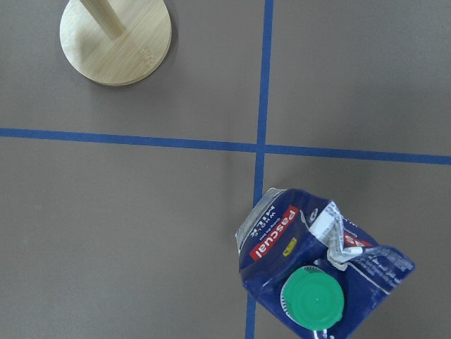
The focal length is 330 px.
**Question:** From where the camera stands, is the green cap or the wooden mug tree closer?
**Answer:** the green cap

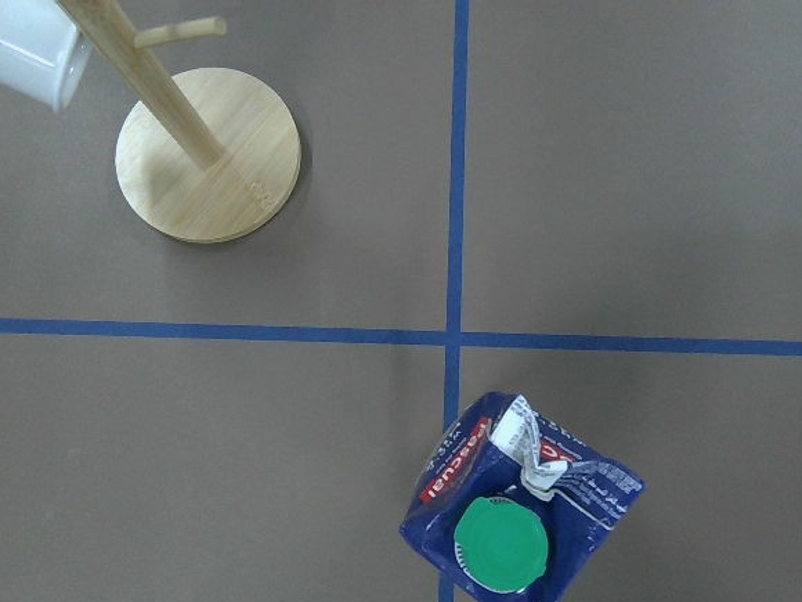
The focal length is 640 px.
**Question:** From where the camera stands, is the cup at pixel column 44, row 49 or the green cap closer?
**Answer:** the green cap

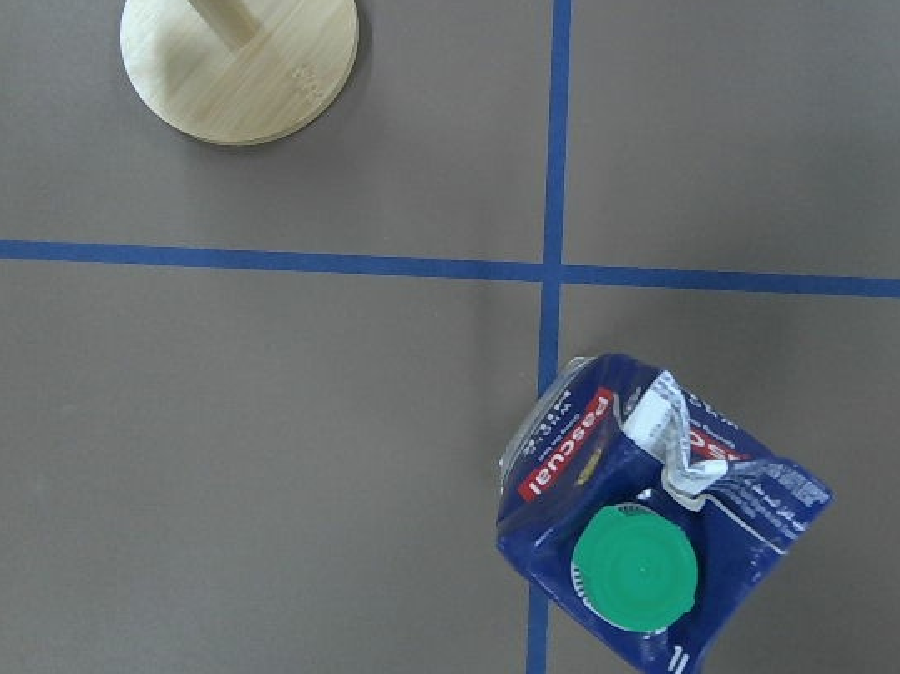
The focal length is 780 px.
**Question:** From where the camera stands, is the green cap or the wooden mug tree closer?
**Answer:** the green cap

